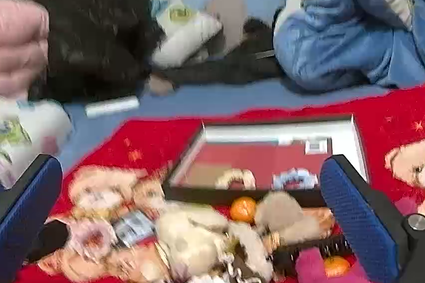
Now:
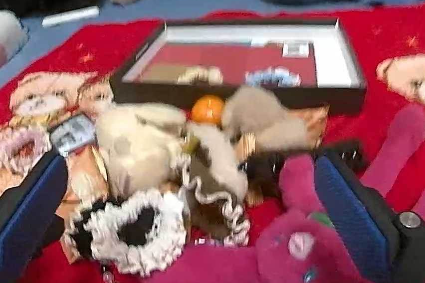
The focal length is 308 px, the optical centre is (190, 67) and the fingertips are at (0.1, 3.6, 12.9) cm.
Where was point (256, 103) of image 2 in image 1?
[281, 208]
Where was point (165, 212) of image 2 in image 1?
out of view
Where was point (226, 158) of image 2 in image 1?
[258, 251]
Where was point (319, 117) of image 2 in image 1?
[329, 215]
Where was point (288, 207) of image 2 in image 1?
out of view
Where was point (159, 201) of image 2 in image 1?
out of view
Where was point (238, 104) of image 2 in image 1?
[266, 208]
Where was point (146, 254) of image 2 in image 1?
out of view
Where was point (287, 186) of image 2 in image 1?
[300, 271]
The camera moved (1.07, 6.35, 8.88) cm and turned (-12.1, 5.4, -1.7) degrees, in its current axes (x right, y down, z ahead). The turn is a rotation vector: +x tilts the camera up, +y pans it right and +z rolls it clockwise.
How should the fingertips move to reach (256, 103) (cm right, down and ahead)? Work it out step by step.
Match in image 1: (281, 208)
Lens distortion: too large to triangulate
Depth by eye ≈ 27.5 cm
Right of the camera = (x - centre x) × depth / focal length = (256 - 190) × 27.5 / 308 = 5.9 cm
Down from the camera = (y - centre y) × depth / focal length = (103 - 67) × 27.5 / 308 = 3.2 cm
Offset = (right, down, depth) - fingertips = (5.9, 3.2, 27.5) - (0.1, 3.6, 12.9) = (5.8, -0.4, 14.6) cm
Between the fingers? no
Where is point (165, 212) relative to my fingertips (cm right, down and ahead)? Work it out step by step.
Match in image 1: out of view, so can't triangulate
Depth by eye ≈ 18.6 cm
Right of the camera ≈ -1.6 cm
Down from the camera ≈ 9.5 cm
Offset = (right, down, depth) - fingertips = (-1.6, 9.5, 18.6) - (0.1, 3.6, 12.9) = (-1.7, 5.9, 5.7) cm
Between the fingers? no
